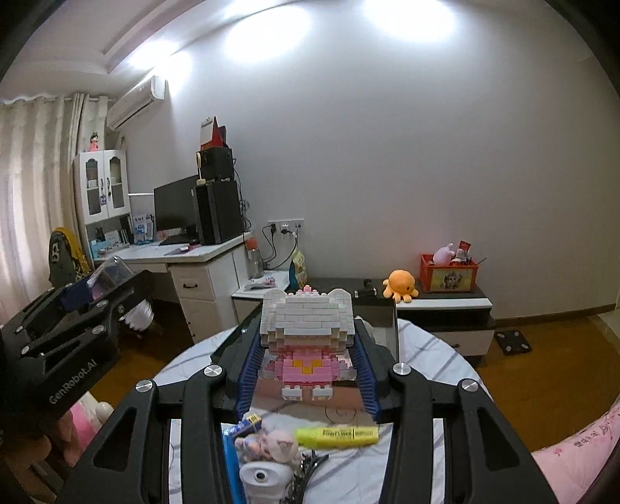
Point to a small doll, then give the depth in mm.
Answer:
(270,445), 192 mm

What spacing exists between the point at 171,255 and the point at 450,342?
1.569 m

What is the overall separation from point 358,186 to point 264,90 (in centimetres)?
89.6

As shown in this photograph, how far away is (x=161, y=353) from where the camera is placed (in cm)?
143.9

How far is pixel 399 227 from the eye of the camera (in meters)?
1.305

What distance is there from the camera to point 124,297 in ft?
0.358

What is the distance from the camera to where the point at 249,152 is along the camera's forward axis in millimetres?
1406

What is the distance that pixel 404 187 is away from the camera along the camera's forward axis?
1.223 metres

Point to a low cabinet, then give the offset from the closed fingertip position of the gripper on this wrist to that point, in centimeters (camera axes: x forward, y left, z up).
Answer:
(441,306), offset (88.6, -66.7, -16.1)

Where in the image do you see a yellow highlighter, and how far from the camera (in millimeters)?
[337, 435], 225 millimeters

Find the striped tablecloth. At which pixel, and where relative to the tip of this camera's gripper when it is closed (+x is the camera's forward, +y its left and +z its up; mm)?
(426,365), offset (193, -193, -122)

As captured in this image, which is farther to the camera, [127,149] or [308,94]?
[127,149]

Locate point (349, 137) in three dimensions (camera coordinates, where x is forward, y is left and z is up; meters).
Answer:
(1.217, -0.256, 0.733)

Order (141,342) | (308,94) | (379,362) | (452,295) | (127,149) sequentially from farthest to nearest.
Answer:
(127,149), (141,342), (308,94), (452,295), (379,362)

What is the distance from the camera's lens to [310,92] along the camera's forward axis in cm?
117.3

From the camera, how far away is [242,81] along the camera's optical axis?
1243 millimetres

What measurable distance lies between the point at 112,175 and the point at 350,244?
227.4 centimetres

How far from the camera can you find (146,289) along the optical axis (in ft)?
0.424

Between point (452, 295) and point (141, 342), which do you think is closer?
point (452, 295)

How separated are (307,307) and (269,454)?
0.672 ft

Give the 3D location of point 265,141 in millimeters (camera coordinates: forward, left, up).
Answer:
(1351, 247, 784)
